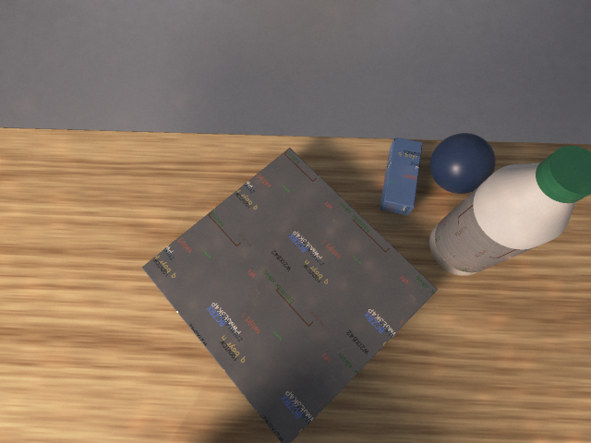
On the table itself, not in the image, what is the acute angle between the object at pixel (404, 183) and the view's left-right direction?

roughly 77 degrees

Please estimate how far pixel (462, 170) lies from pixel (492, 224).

roughly 9 cm

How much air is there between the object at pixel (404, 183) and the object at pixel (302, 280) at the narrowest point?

roughly 3 cm

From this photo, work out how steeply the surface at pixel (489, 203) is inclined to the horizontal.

roughly 65 degrees

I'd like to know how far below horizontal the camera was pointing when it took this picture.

roughly 71 degrees

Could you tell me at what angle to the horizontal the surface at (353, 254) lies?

roughly 0 degrees

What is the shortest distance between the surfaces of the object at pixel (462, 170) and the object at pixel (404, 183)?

roughly 1 cm

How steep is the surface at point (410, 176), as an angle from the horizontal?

roughly 0 degrees

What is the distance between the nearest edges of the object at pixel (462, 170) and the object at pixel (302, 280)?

roughly 8 cm

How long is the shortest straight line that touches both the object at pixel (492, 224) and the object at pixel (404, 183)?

roughly 3 cm

